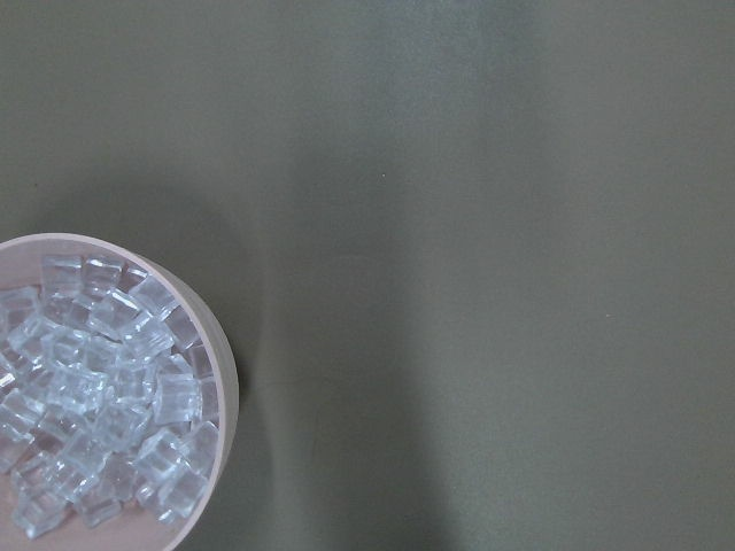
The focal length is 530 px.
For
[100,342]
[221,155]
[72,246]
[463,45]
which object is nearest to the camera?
[72,246]

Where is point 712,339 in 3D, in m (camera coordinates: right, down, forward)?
(0.222, 0.042, 0.341)

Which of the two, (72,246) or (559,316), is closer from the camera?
(72,246)

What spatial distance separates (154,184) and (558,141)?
0.286 meters

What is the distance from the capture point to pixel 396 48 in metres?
0.364

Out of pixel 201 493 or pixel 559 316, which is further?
pixel 559 316

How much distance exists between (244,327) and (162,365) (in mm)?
67

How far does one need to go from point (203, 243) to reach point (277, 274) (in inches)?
2.33

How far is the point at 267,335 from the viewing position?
1.248 feet

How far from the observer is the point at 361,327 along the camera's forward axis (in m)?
0.371

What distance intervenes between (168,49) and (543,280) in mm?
313

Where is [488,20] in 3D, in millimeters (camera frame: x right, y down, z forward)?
(80, -171, 356)

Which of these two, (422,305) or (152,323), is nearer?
(152,323)

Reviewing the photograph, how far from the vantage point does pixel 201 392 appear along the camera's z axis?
0.332 metres

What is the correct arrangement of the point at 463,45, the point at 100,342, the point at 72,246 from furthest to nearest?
the point at 463,45 → the point at 100,342 → the point at 72,246

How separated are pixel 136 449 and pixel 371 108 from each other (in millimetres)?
271

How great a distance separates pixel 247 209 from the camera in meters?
0.380

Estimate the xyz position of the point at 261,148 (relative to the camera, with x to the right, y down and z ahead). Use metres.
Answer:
(-0.077, -0.089, 0.378)

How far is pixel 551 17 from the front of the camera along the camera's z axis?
0.351 metres

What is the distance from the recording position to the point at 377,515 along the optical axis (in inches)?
14.67

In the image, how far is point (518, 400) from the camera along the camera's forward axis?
1.175ft

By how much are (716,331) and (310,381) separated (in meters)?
0.270

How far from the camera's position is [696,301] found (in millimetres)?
342
